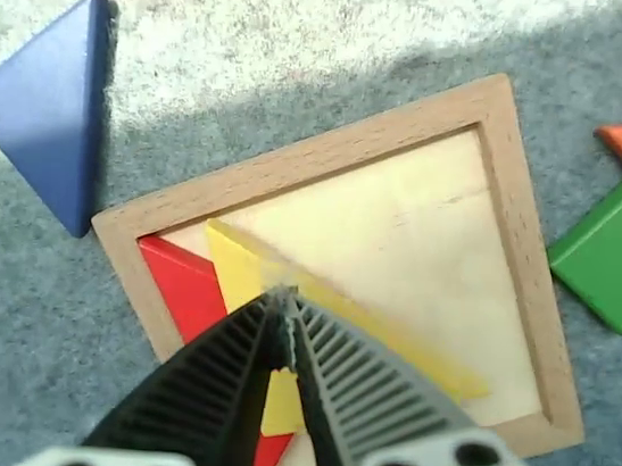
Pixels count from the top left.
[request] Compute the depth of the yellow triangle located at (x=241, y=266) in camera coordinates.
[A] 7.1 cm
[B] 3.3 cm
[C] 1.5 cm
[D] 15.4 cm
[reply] [D] 15.4 cm
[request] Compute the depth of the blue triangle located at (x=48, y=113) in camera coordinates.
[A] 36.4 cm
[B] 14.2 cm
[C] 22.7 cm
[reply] [B] 14.2 cm
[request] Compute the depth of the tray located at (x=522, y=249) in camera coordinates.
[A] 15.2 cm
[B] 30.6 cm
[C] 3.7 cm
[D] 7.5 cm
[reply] [A] 15.2 cm
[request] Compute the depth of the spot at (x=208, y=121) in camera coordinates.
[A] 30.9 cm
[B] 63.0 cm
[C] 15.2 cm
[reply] [C] 15.2 cm
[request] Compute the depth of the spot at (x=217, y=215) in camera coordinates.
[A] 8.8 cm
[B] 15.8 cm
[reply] [B] 15.8 cm
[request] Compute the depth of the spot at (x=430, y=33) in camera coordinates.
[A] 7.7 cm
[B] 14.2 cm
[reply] [B] 14.2 cm
